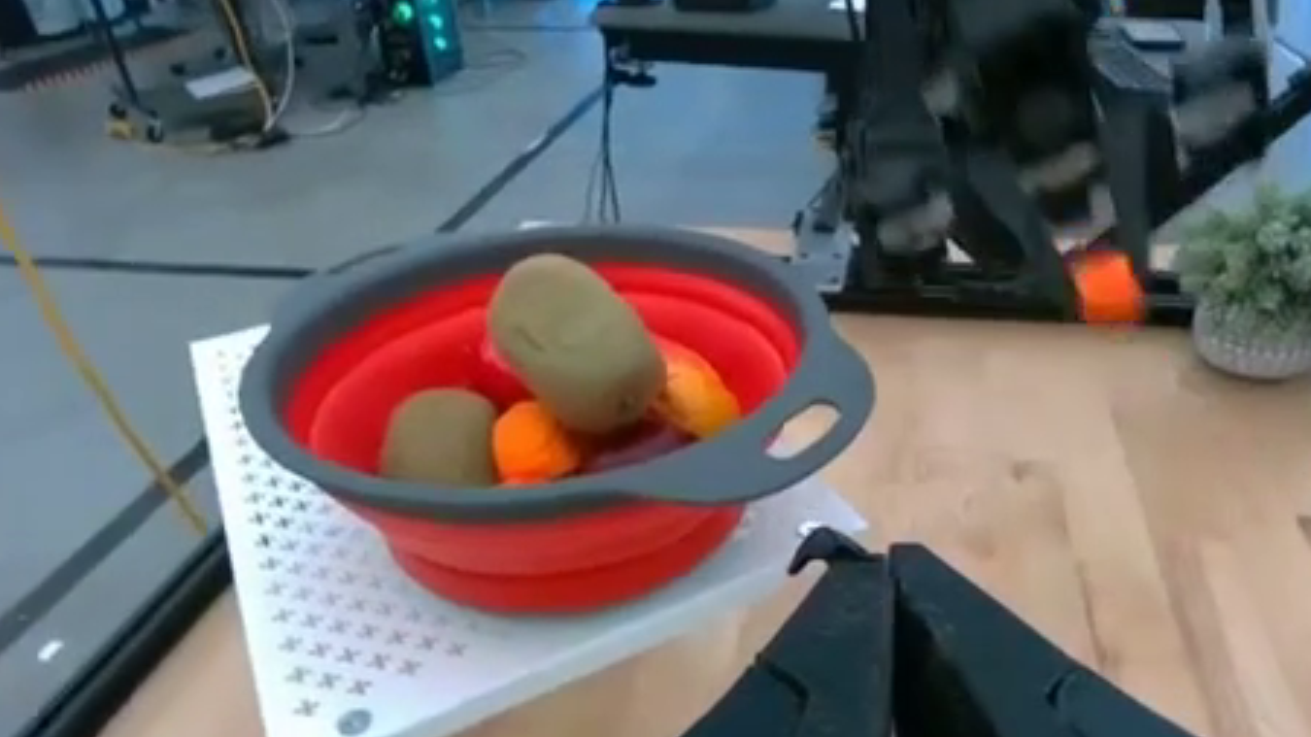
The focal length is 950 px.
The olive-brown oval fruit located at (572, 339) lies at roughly 312 millimeters from the camera.
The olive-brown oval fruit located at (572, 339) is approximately 42 millimeters in width.
